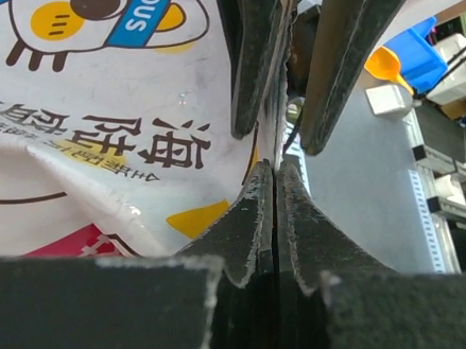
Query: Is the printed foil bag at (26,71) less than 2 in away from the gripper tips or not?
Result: No
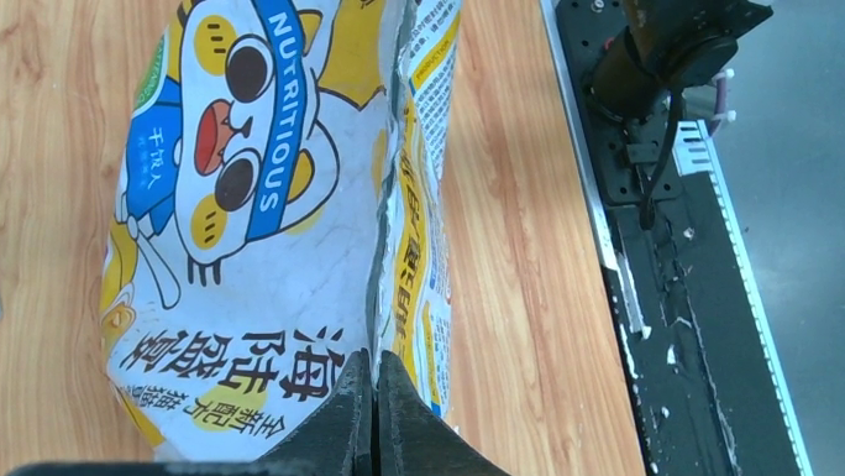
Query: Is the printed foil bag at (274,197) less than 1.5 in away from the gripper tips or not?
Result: No
